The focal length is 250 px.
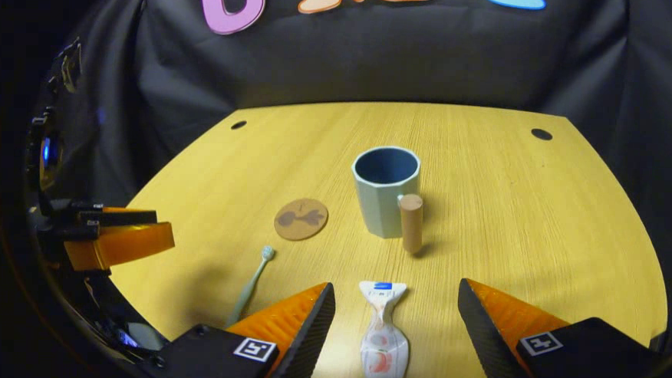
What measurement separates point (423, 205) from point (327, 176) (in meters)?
0.18

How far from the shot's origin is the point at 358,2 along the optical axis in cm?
46.1

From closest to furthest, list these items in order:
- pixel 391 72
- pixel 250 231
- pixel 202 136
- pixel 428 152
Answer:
pixel 250 231 → pixel 428 152 → pixel 391 72 → pixel 202 136

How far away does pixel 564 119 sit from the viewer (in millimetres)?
429

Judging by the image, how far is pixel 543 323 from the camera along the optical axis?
0.06 metres

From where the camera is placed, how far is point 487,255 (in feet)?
0.78

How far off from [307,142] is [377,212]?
326 mm

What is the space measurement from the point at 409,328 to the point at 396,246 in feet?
0.39

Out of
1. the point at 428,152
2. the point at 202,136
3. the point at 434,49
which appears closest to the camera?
the point at 428,152

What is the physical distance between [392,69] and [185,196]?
2.070 ft

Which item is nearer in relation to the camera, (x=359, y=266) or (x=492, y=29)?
(x=359, y=266)

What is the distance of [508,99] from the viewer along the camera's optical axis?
52.0cm

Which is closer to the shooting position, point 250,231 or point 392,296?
point 392,296

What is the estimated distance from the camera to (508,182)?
313mm

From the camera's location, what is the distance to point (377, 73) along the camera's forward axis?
0.61 m

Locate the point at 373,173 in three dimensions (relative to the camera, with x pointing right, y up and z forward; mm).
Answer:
(47, 22, 311)

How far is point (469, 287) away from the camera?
11.6 cm

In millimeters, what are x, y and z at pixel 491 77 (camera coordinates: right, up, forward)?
(400, 347, 498)

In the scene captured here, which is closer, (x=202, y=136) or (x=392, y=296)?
(x=392, y=296)

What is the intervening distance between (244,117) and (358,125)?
45.1 cm

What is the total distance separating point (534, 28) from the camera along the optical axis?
339 mm

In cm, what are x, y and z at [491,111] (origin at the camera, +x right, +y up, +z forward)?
(39.5, 23.3, 51.5)

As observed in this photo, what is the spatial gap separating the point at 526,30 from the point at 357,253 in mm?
714
